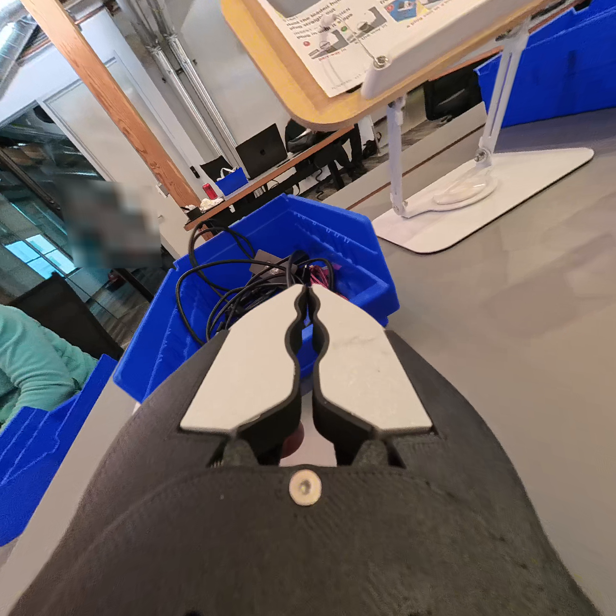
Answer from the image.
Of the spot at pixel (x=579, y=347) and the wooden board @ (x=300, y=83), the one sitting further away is the wooden board @ (x=300, y=83).
